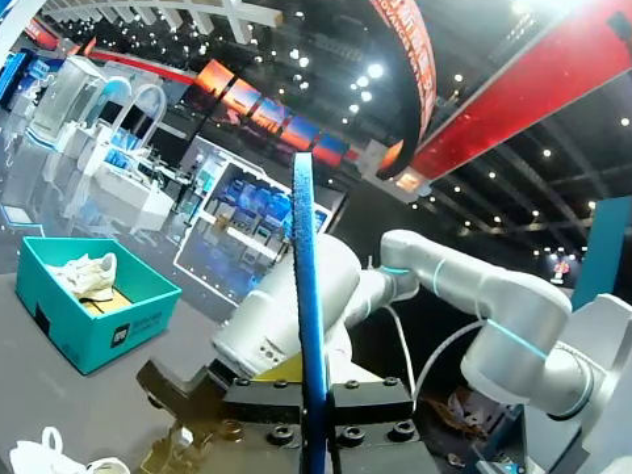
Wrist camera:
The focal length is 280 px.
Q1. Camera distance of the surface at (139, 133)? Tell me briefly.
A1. In this image, the depth of the surface at (139, 133) is roughly 498.4 centimetres.

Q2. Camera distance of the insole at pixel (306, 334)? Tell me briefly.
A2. In this image, the depth of the insole at pixel (306, 334) is roughly 9.3 centimetres.

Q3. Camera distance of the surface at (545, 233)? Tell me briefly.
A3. In this image, the depth of the surface at (545, 233) is roughly 540.0 centimetres.

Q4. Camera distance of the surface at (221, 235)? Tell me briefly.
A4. In this image, the depth of the surface at (221, 235) is roughly 575.5 centimetres.

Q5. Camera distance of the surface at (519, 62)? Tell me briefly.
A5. In this image, the depth of the surface at (519, 62) is roughly 267.4 centimetres.

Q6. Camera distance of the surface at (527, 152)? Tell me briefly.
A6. In this image, the depth of the surface at (527, 152) is roughly 424.7 centimetres.

